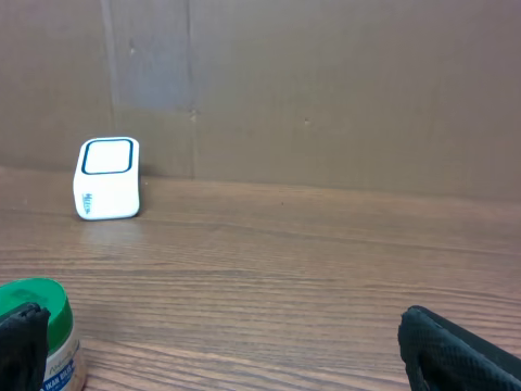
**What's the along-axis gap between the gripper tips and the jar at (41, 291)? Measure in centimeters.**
13.0 centimeters

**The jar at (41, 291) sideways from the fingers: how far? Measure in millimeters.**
Left: 140 millimeters

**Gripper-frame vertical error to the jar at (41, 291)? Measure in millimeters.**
Down: 99 millimeters

